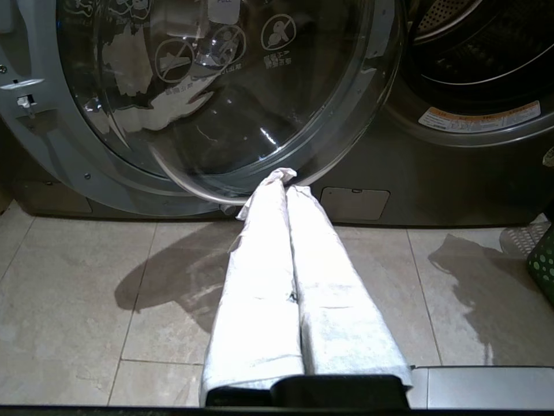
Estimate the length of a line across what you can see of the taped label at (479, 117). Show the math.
Real size ≈ 24.3 cm
Endpoints: (418, 122), (539, 114)
Size in the image = √((539 − 418)² + (122 − 114)²) = 121 px
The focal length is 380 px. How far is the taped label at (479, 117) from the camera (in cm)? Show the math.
Depth = focal length × real size / size in the image = 380 × 24.3 / 121 = 76.3 cm
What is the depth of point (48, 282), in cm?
89.2
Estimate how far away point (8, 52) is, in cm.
34.7
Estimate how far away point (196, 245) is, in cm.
96.0
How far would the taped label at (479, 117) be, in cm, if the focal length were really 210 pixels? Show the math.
Depth = focal length × real size / size in the image = 210 × 24.3 / 121 = 42.2 cm
